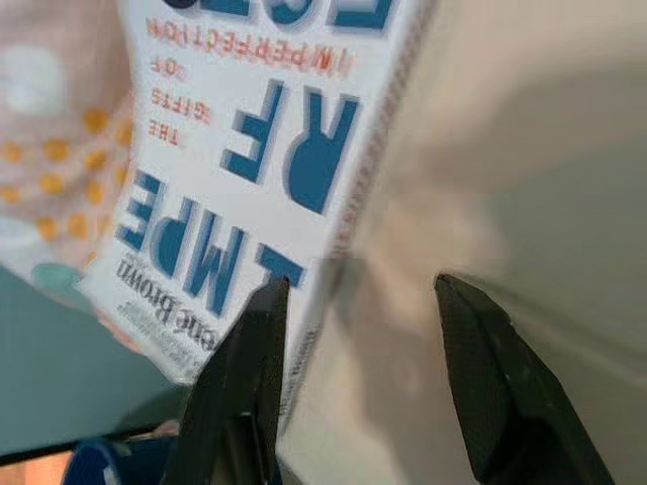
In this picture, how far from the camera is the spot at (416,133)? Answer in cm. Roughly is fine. Close to 11 cm.
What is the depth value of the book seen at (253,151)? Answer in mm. The depth is 138 mm.
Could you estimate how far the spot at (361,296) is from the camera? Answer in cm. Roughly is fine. Estimated at 13 cm.
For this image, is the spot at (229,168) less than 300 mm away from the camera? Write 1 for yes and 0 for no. 1
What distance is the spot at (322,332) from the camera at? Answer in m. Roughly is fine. Depth: 0.14 m.
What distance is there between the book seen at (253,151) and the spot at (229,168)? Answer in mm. It's about 14 mm.
